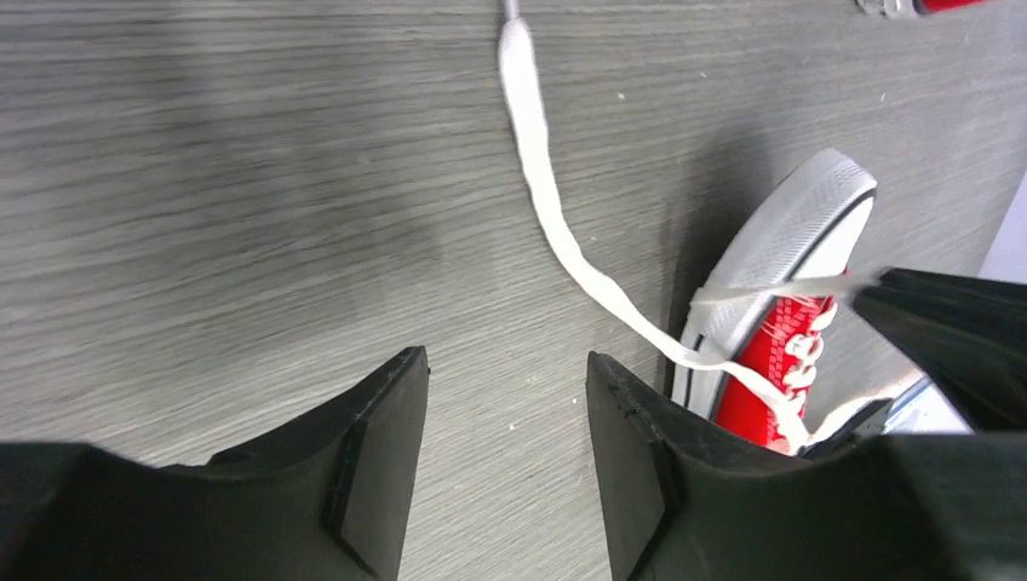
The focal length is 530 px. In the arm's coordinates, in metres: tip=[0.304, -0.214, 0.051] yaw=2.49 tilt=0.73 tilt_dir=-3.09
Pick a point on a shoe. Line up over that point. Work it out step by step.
Shoe: at (793, 245)
Where the gripper would land: (441, 308)
Error right in the image ≈ 0.128 m
Error up in the image ≈ 0.012 m
Image right, in the arm's axes = (cos(yaw), sin(yaw)) = (cos(2.49), sin(2.49)) = (-0.795, 0.606)
Image up, in the arm's axes = (-sin(yaw), cos(yaw)) = (-0.606, -0.795)
Move = error right * image right + error up * image up = 0.128 * (-0.795, 0.606) + 0.012 * (-0.606, -0.795) = (-0.109, 0.068) m
Goal = tip + move = (0.304, -0.214) + (-0.109, 0.068) = (0.195, -0.146) m
Length of the move = sqrt((-0.109)^2 + 0.068^2) = 0.128 m
Lined up before the move (within 0.02 m)? 0.128 >= 0.02, so no
